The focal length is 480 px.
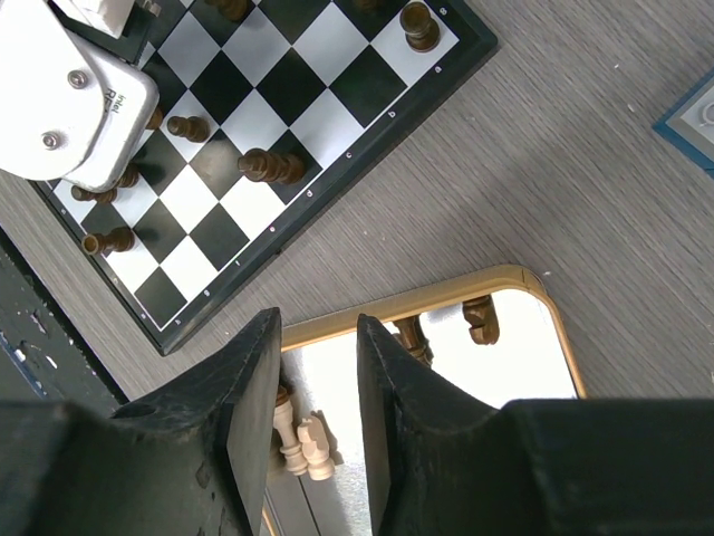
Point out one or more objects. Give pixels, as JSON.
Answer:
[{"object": "tin", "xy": [431, 292]}]

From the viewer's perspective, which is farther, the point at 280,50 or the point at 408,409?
the point at 280,50

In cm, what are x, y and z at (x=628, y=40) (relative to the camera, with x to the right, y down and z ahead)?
(13.2, -11.1, 24.4)

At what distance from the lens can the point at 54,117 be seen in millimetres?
139

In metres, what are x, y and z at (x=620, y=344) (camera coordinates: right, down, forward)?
(0.141, 0.041, 0.266)

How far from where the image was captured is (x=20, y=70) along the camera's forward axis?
5.29 inches

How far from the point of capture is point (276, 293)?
313mm

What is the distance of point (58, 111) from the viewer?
0.14 metres

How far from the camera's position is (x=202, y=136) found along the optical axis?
0.939 ft

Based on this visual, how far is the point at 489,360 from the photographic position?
0.28m

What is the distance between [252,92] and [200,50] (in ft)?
0.14

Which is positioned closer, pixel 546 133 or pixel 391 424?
pixel 391 424

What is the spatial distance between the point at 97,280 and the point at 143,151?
0.368ft

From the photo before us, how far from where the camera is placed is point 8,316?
1.239ft

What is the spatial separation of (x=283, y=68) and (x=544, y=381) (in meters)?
0.23

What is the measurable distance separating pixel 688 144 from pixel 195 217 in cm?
26.5

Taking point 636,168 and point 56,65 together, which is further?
point 636,168

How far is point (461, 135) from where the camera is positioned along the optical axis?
270mm
